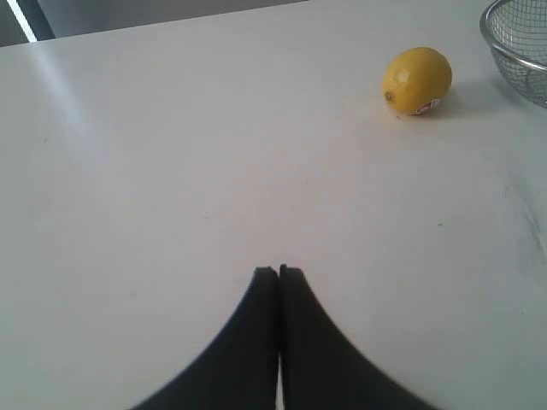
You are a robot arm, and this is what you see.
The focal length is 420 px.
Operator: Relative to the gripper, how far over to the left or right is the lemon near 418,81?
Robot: 12.3 centimetres right
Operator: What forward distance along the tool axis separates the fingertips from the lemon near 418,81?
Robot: approximately 26.9 centimetres
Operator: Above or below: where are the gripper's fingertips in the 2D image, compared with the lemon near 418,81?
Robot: below
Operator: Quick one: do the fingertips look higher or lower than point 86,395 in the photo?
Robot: higher
